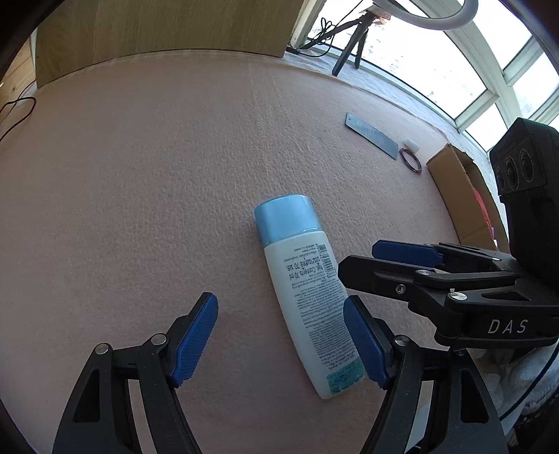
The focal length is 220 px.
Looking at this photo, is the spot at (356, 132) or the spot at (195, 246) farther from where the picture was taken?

The spot at (356, 132) is farther.

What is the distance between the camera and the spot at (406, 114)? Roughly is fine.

It's roughly 15in from the lens.

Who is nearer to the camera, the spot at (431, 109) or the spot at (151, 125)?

Going with the spot at (151, 125).

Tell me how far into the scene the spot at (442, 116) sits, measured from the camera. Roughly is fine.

The camera is 24in from the spot at (442, 116).

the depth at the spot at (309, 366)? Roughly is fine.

Depth: 5in.

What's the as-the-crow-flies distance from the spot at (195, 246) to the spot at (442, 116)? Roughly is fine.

About 41in apart.

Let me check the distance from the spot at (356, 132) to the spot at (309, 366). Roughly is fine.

roughly 11in

